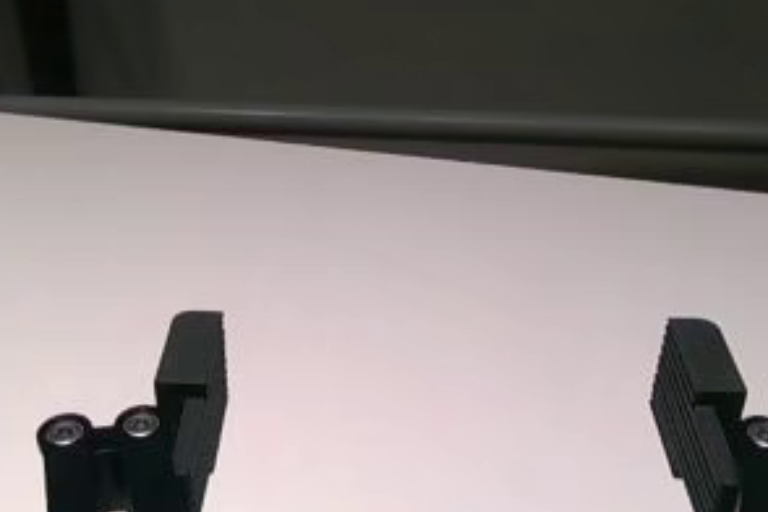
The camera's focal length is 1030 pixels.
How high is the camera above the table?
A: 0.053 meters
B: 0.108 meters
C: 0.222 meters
C
